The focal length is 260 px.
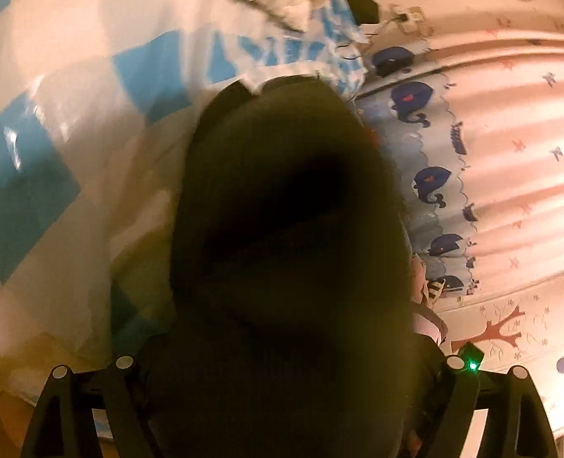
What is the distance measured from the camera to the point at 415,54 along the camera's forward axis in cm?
84.5

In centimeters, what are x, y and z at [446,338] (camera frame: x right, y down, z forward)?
(133.8, 87.7, 162.1)

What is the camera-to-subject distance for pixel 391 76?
0.920 m

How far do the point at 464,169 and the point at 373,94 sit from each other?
62.1 centimetres

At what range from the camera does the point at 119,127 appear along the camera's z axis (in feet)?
0.311

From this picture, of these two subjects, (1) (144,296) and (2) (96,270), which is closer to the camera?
(2) (96,270)

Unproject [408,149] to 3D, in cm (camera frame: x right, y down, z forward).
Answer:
(62.1, -40.0, 111.6)

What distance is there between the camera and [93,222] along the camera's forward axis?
0.276 ft

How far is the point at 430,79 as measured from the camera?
86.2cm

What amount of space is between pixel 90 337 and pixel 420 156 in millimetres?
1365

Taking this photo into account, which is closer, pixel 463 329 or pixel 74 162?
pixel 74 162

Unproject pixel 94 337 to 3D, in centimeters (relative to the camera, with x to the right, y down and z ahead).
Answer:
(-7.8, 4.3, 7.8)

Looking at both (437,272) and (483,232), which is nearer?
(483,232)

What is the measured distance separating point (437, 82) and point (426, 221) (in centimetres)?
76.8

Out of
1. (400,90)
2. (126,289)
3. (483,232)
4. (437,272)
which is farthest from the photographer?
(437,272)

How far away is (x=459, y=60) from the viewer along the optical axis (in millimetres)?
753

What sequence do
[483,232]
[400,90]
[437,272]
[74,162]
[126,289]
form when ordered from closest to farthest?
[74,162] < [126,289] < [400,90] < [483,232] < [437,272]

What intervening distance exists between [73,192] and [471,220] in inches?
62.97

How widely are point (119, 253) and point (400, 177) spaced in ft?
4.436

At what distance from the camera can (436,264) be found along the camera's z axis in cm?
151.2

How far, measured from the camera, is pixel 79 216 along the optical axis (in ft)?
0.257

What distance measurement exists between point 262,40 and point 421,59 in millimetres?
975

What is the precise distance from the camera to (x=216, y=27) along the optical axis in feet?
0.564
